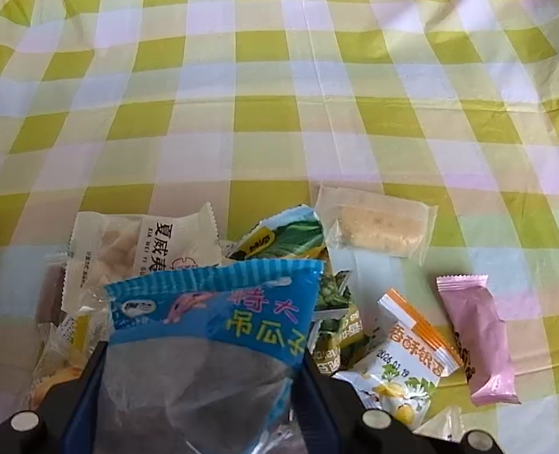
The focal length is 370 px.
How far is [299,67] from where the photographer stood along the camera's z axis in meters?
0.36

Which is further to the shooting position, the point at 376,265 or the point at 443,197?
the point at 443,197

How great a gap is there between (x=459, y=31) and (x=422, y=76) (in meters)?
0.11

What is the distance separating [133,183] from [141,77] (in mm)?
158

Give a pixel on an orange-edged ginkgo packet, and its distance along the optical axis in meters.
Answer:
[408, 360], 0.166 meters

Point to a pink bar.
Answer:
(480,336)

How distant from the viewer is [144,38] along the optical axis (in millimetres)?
379

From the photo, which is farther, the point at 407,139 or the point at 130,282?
the point at 407,139

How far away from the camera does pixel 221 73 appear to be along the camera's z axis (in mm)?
353

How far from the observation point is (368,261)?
234 millimetres

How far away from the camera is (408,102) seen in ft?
1.10

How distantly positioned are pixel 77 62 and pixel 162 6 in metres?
0.12

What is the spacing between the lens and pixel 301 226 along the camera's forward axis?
0.17 m

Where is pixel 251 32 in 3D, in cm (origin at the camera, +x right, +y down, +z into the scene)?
(-2.2, -22.1, 38.2)

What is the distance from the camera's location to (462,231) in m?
0.25

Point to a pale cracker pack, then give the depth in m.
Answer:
(374, 225), 0.229 m

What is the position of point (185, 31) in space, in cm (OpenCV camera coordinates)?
(-9.9, -23.2, 38.3)

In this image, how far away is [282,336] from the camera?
10.0 centimetres

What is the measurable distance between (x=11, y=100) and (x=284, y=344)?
0.41 m

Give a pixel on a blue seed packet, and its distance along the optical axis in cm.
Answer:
(203,342), 9.5 cm

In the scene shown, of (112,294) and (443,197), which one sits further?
(443,197)
